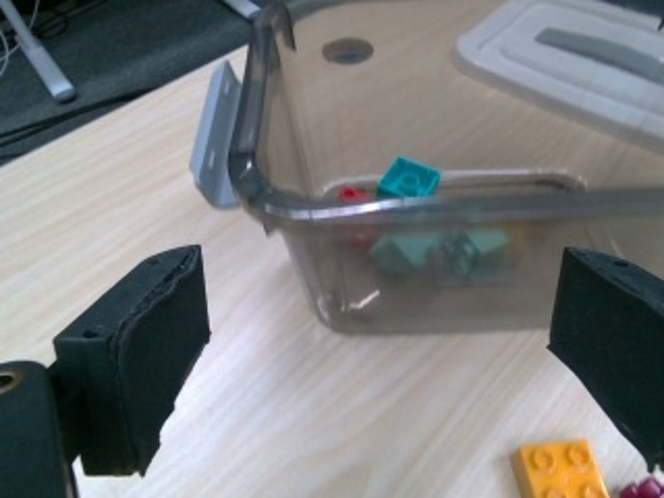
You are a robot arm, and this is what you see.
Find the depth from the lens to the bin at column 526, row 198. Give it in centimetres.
15 centimetres

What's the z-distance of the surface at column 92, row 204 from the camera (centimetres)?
34 centimetres

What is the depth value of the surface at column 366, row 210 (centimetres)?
15 centimetres

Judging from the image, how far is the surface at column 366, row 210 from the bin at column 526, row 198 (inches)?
2 inches

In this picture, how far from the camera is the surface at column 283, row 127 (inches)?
9 inches

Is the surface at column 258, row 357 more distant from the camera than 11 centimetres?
Yep

